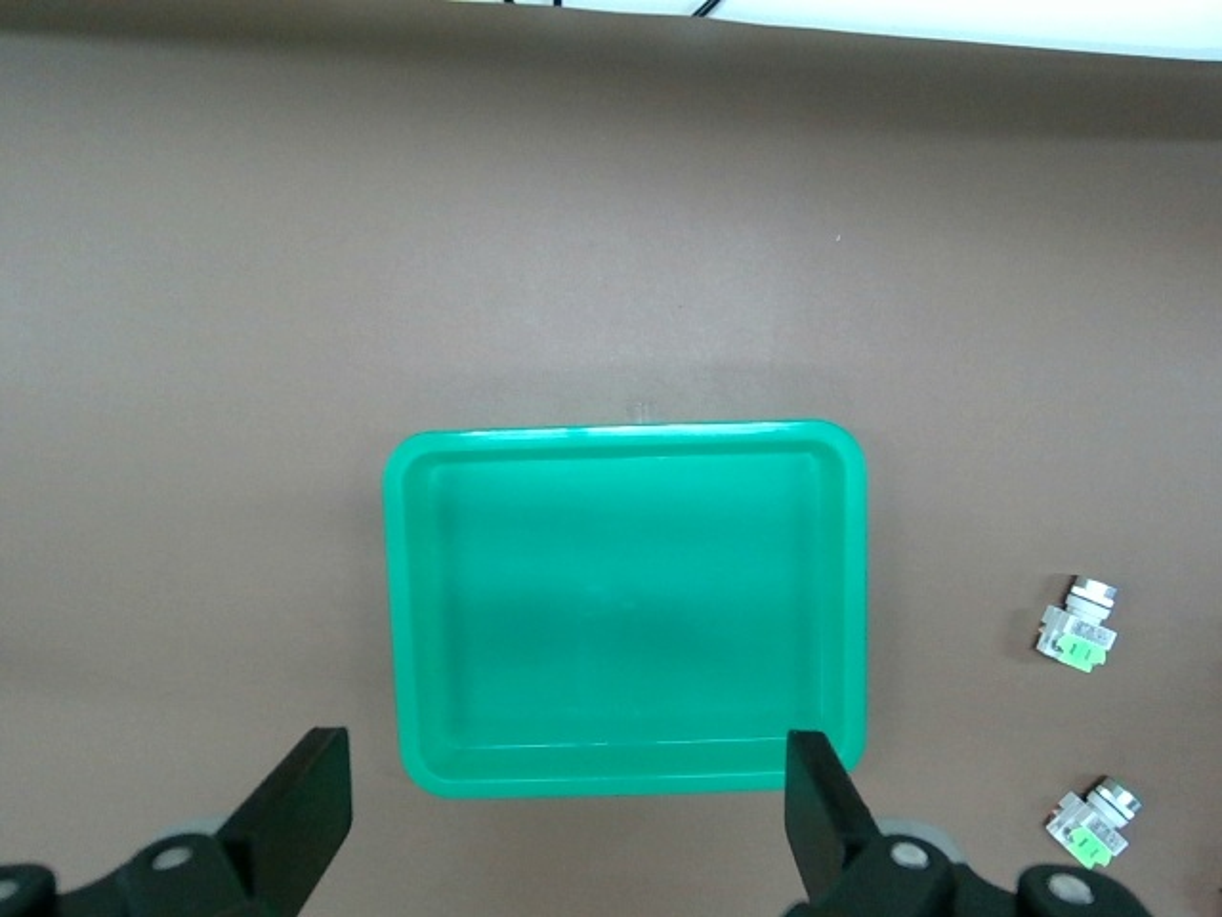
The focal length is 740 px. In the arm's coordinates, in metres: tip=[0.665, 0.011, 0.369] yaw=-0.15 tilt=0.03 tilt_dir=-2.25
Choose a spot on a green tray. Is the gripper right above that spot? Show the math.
Green tray: at (631, 602)
Where the gripper would land: (610, 494)
Offset right in the picture ≈ 0.013 m
Offset up in the picture ≈ -0.081 m
Picture right, in the arm's axes = (cos(yaw), sin(yaw)) = (cos(-0.15), sin(-0.15)) = (0.989, -0.149)
Picture up, in the arm's axes = (-sin(yaw), cos(yaw)) = (0.149, 0.989)
Move = offset right × picture right + offset up × picture up = 0.013 × (0.989, -0.149) + (-0.081) × (0.149, 0.989) = (0.001, -0.082) m
Target = tip + move = (0.665, 0.011) + (0.001, -0.082) = (0.666, -0.071) m
Distance to move = √(0.001² + (-0.082)²) = 0.082 m
Lined up (within 0.02 m)? 0.082 ≥ 0.02, so no
